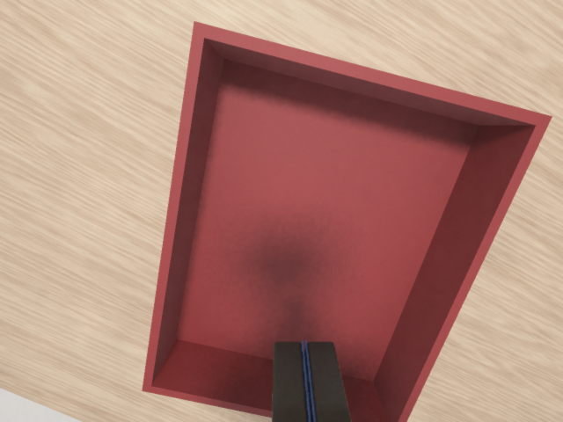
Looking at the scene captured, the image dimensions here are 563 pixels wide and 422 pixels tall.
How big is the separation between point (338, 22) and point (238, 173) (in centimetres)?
11.3

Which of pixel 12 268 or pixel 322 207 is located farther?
pixel 12 268

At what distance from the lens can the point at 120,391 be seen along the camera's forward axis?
0.266 m

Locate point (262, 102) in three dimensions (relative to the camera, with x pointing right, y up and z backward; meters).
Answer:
(-0.012, 0.070, -0.193)

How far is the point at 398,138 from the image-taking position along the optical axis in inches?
7.77

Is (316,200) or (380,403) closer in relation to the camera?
(316,200)

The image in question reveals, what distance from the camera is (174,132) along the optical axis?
0.664 feet

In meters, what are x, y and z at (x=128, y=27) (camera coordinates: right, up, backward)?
(-0.095, 0.114, -0.185)

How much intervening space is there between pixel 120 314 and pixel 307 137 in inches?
8.07

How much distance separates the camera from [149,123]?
0.201 metres

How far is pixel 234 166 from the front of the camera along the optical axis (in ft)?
0.672

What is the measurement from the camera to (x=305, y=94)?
0.627 feet

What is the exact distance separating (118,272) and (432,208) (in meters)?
0.240

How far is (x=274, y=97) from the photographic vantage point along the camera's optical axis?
19.2cm

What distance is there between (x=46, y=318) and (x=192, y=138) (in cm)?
21.2

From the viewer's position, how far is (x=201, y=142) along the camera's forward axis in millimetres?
180

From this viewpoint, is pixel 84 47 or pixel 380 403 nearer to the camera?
pixel 84 47

